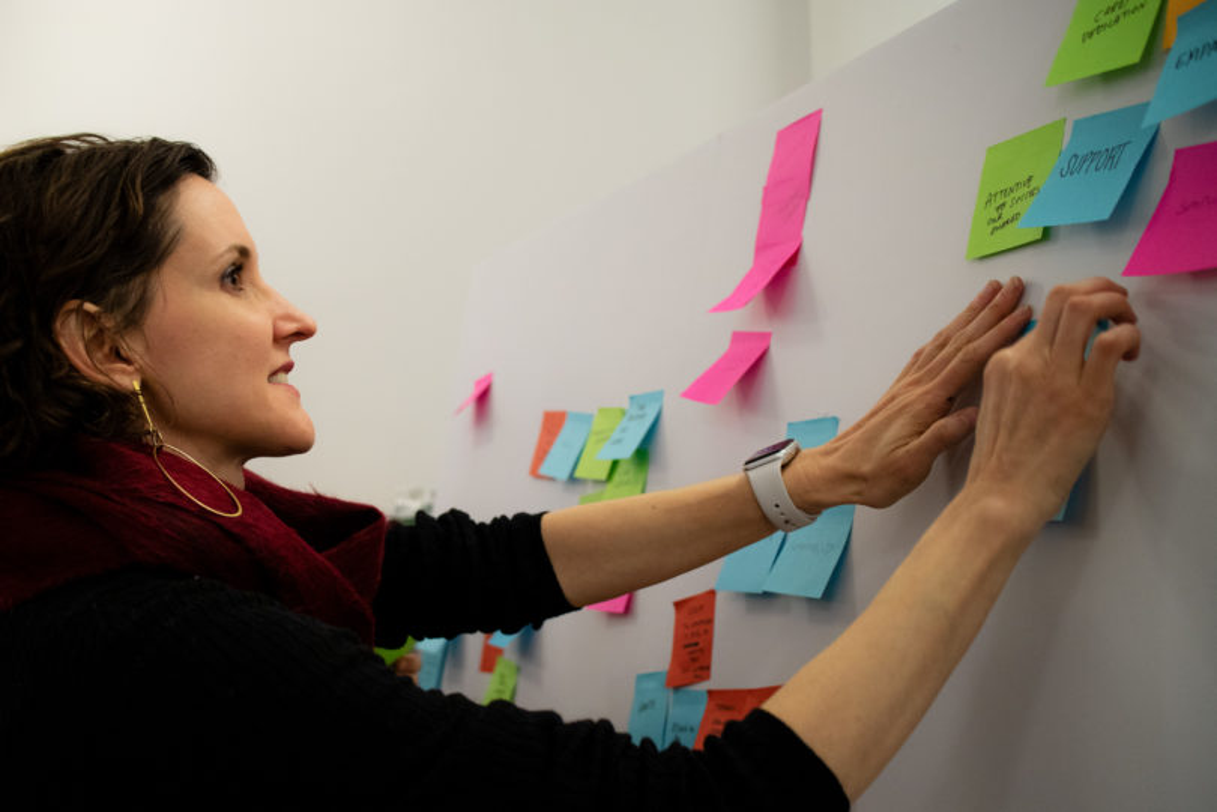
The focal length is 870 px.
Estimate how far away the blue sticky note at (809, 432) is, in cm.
84.6
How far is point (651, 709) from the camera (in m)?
0.998
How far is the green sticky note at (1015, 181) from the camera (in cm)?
68.3
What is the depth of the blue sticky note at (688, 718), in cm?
93.9
